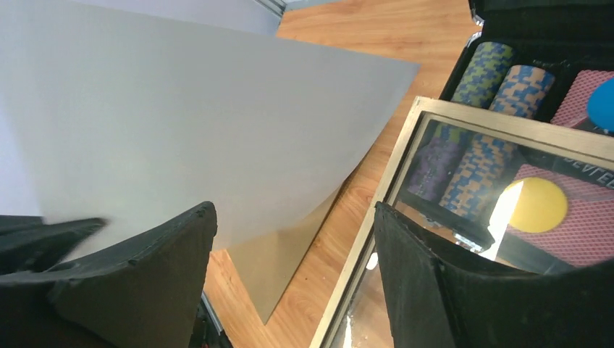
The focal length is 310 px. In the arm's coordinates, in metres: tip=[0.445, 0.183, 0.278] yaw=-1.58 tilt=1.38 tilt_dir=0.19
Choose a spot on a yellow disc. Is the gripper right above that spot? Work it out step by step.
Yellow disc: at (540, 212)
Where the gripper would land: (484, 262)
Gap right in the picture ≈ 0.063 m
Gap up in the picture ≈ 0.033 m
Picture right, in the arm's axes = (cos(yaw), sin(yaw)) = (cos(-1.58), sin(-1.58)) = (-0.009, -1.000)
Picture up, in the arm's axes = (-sin(yaw), cos(yaw)) = (1.000, -0.009)
Move = gap right · picture right + gap up · picture up = 0.063 · (-0.009, -1.000) + 0.033 · (1.000, -0.009) = (0.032, -0.063) m
Goal = tip + move = (0.445, 0.183) + (0.032, -0.063) = (0.477, 0.120) m
Length of the move = √(0.032² + (-0.063)²) = 0.071 m
Lined up (within 0.02 m)? 0.071 ≥ 0.02, so no
